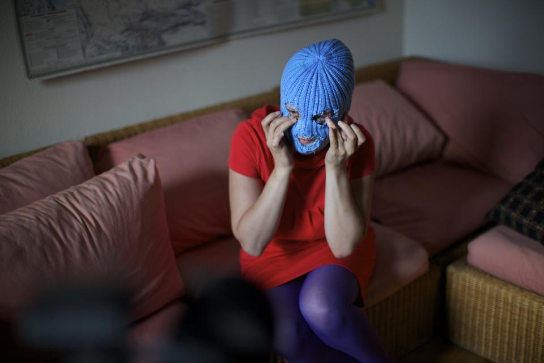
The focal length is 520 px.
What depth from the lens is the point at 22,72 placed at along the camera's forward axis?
66.8 inches

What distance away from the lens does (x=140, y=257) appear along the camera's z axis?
138cm

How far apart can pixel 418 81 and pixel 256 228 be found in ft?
4.76

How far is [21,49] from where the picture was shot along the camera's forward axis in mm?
1659

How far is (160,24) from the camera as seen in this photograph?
75.9 inches

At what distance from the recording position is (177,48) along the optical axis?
1991mm

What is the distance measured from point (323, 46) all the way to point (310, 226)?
0.50 meters

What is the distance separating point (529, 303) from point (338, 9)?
1535 mm

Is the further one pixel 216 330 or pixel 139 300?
pixel 139 300

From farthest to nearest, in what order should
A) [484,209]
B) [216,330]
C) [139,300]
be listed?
[484,209]
[139,300]
[216,330]

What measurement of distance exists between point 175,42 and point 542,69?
161 centimetres

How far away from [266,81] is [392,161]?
0.66 m

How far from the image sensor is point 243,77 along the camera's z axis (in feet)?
7.39

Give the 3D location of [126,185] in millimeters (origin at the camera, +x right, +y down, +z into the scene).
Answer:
(-398, 10, 1425)

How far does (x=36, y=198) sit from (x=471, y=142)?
1716 millimetres

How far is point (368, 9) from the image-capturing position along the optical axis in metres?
2.59

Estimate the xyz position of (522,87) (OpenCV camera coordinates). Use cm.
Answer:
(103, -38, 214)

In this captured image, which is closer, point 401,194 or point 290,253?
point 290,253

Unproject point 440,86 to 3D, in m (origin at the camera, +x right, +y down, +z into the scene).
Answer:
(0.77, -0.43, 2.39)

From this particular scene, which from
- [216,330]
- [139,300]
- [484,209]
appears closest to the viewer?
[216,330]

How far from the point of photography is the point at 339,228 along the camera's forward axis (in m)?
1.41

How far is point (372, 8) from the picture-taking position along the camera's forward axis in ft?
8.55

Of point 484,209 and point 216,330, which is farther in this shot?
point 484,209
